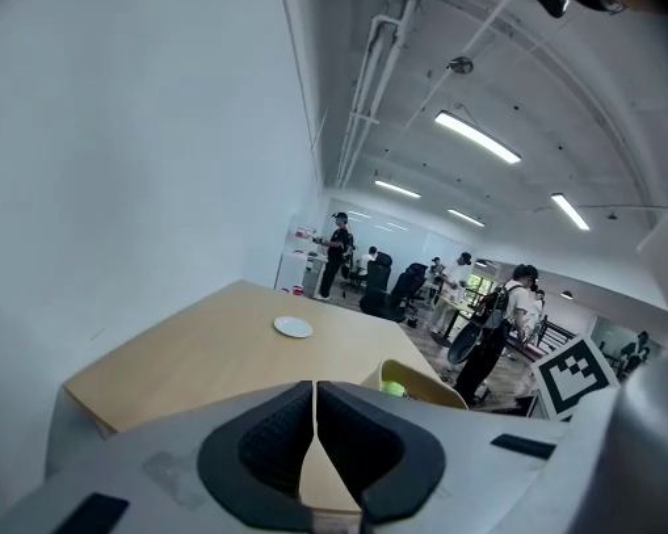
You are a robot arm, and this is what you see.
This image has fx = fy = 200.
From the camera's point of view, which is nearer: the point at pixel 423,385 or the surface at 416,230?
The point at pixel 423,385.
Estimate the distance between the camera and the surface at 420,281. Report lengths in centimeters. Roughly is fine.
271 cm.
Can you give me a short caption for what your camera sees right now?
A gripper faces a wooden table in a busy indoor workspace with several people in the background.
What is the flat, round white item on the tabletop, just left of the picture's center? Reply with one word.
Plate
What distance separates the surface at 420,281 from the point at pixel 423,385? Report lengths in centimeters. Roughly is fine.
273 cm.
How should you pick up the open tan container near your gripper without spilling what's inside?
Grip it gently by its rim or side and keep it level as you lift, so the green item inside stays put.
